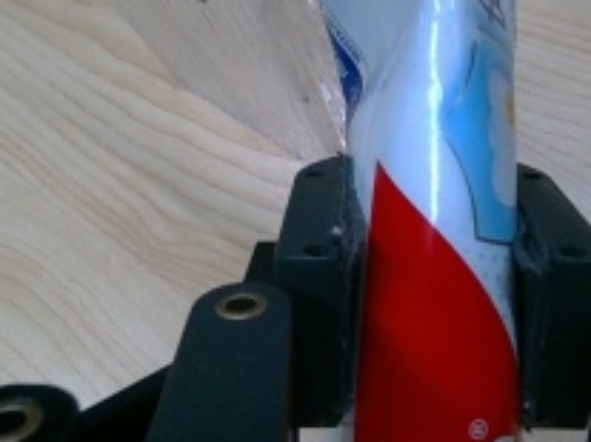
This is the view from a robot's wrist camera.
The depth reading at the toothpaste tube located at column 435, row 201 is 75 mm.
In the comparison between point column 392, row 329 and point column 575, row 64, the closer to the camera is point column 392, row 329.
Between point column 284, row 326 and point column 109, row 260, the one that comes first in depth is point column 284, row 326.
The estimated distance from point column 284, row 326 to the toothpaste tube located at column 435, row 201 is 24 mm.
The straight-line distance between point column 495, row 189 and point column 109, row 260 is 187 mm.
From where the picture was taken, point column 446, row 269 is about 75 mm away.
